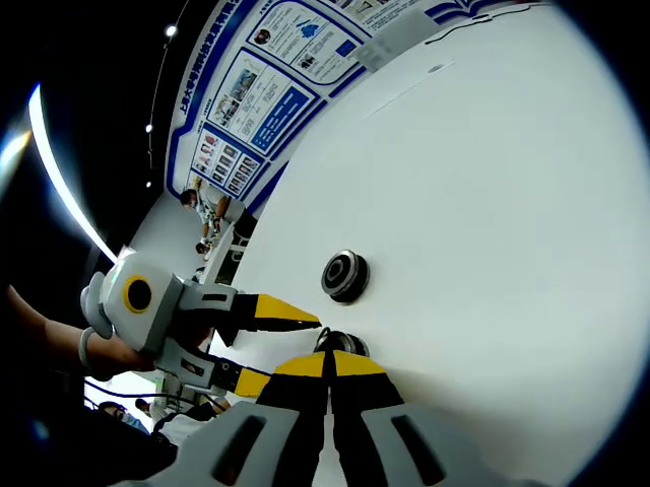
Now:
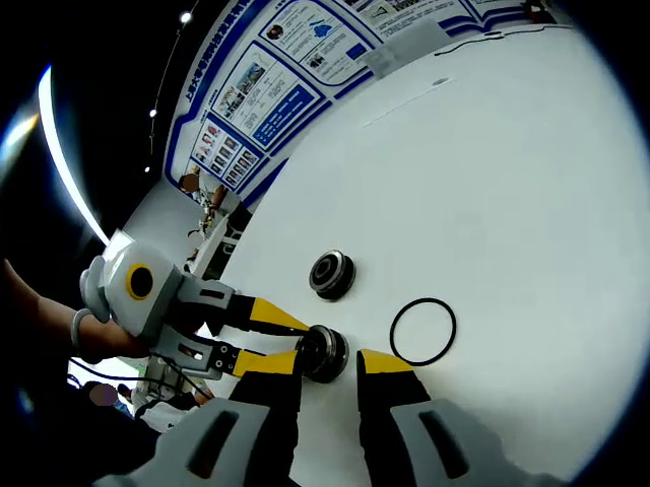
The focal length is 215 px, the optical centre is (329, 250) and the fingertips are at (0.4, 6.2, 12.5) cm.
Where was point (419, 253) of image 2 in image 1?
[432, 247]
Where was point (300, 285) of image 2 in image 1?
[312, 289]
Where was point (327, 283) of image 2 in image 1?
[341, 286]
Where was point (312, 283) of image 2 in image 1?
[324, 287]
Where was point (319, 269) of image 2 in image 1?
[331, 271]
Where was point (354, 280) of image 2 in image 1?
[369, 280]
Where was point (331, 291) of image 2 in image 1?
[346, 294]
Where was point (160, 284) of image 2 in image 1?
[160, 295]
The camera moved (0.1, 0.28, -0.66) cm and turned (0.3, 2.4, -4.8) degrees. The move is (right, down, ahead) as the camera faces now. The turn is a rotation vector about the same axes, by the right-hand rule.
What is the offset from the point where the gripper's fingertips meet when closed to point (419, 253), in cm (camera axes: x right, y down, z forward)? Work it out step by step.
Match in image 1: (432, 247)
Lens distortion: small
With the camera's turn undone = (432, 247) rotated by (-0.3, -2.4, 4.8) degrees = (421, 256)
Parallax in y = 256 - 253 = 3 px, too small to triangulate
Estimated depth ≈ 14.8 cm
Right of the camera ≈ 6.7 cm
Down from the camera ≈ 0.2 cm
From the fingertips = (right, down, depth) - fingertips = (6.7, 0.2, 14.8) - (0.4, 6.2, 12.5) = (6.3, -6.0, 2.3) cm
Between the fingers? no
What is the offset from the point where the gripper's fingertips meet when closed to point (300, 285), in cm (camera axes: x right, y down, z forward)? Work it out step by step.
Match in image 1: (312, 289)
Lens distortion: small
With the camera's turn undone = (312, 289) rotated by (-0.3, -2.4, 4.8) degrees = (300, 288)
Parallax in y = 288 - 285 = 3 px, too small to triangulate
Estimated depth ≈ 24.2 cm
Right of the camera = (x - centre x) · depth / focal length = (300 - 329) · 24.2 / 215 = -3.3 cm
Down from the camera = (y - centre y) · depth / focal length = (285 - 250) · 24.2 / 215 = 3.9 cm
From the fingertips = (right, down, depth) - fingertips = (-3.3, 3.9, 24.2) - (0.4, 6.2, 12.5) = (-3.7, -2.3, 11.7) cm
Between the fingers? no
